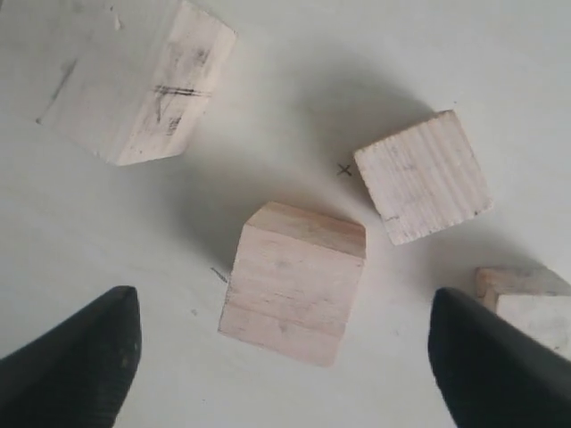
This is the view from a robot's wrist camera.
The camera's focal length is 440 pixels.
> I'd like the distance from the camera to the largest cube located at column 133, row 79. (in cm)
19.3 cm
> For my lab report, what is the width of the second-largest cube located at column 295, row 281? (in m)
0.060 m
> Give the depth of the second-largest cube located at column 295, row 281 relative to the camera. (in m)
0.210 m
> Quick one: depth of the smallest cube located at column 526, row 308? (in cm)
21.6 cm
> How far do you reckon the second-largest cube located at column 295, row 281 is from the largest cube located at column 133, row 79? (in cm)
11.7 cm
